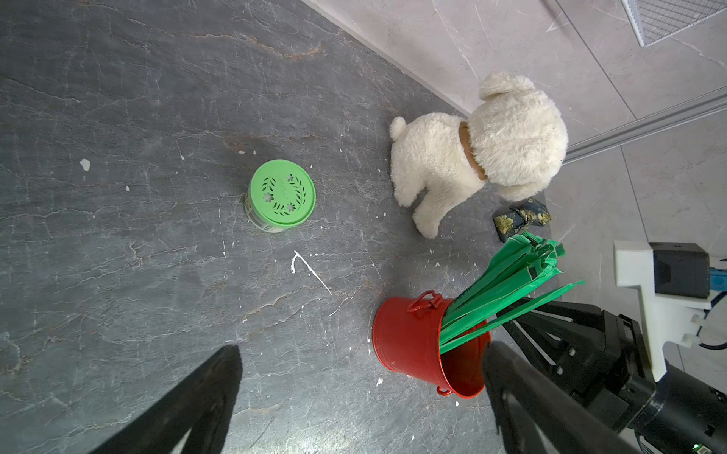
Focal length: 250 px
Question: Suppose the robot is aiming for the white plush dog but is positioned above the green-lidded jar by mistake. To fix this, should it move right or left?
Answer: right

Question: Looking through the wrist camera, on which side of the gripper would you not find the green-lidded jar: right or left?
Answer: right

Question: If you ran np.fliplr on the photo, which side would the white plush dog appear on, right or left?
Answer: left

